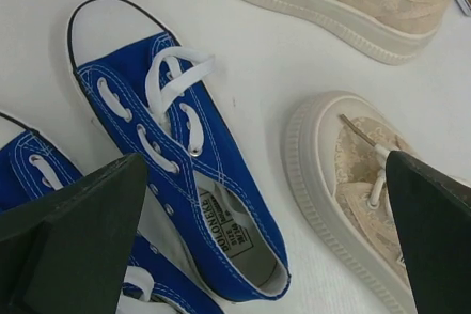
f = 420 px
To avoid crossing, the arm entering from the image's left edge should take which object, the beige shoe located at [335, 168] or the blue shoe located at [1, 165]?
the blue shoe

If the camera photo were rotated 180 degrees, which side of the blue shoe located at [1, 165] would the beige shoe located at [335, 168] appear on: right or left?
left

